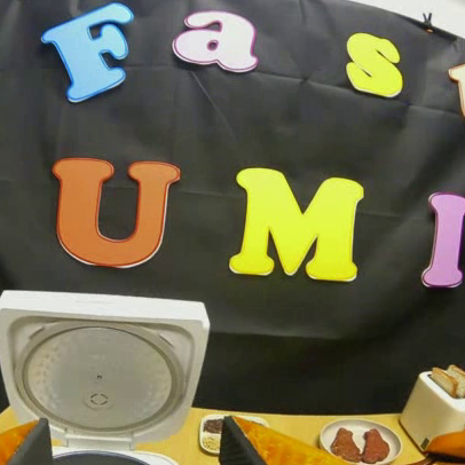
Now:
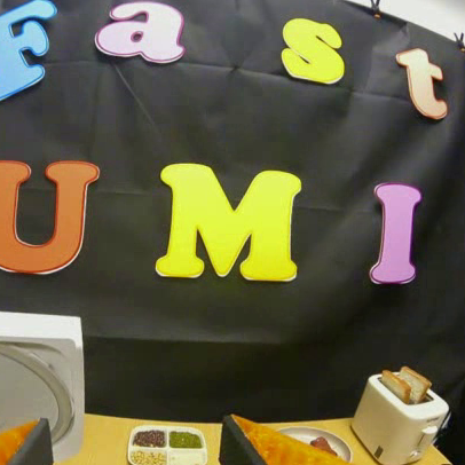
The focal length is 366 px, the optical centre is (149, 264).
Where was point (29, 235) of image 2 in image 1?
[110, 230]
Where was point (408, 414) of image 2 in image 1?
[455, 407]
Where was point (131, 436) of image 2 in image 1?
[202, 424]
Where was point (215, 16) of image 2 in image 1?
[284, 28]
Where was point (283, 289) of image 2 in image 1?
[344, 288]
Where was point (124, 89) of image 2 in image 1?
[202, 95]
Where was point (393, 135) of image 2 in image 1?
[446, 147]
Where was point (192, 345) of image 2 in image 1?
[260, 339]
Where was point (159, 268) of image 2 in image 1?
[233, 266]
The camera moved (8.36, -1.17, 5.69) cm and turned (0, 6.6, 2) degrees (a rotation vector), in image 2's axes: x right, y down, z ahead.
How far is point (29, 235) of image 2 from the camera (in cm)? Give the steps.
In image 1: (110, 230)
Lens distortion: too large to triangulate
Estimated depth: about 84.3 cm
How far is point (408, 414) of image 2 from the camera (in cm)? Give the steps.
In image 1: (455, 407)
Lens distortion: too large to triangulate
Estimated depth: about 47.9 cm
